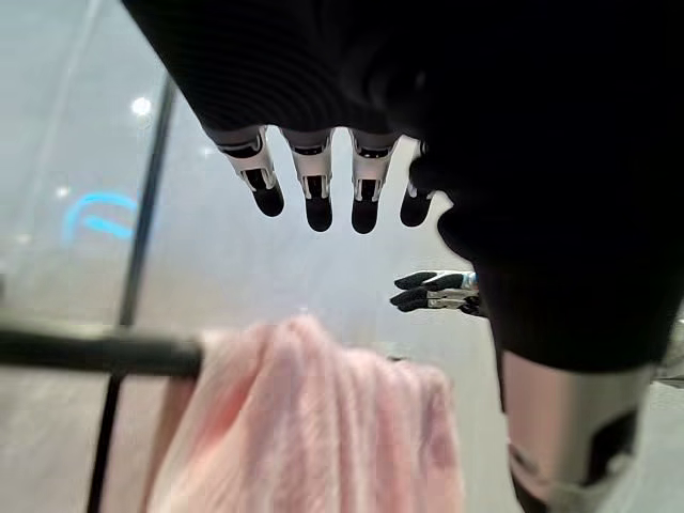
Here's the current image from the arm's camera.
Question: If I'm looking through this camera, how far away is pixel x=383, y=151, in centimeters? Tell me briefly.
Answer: The depth of pixel x=383, y=151 is 12.6 centimeters.

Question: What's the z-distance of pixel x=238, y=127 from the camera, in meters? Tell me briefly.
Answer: Pixel x=238, y=127 appears at a camera distance of 0.093 meters.

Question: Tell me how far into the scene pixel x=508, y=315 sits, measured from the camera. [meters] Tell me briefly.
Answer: The distance between the lens and pixel x=508, y=315 is 0.068 meters.

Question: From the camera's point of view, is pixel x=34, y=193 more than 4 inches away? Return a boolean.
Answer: true

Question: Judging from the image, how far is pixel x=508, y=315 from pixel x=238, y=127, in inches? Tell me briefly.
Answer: The 3D distance between pixel x=508, y=315 and pixel x=238, y=127 comes to 3.3 inches.

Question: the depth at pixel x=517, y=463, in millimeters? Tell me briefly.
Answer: The distance from the camera to pixel x=517, y=463 is 85 millimeters.

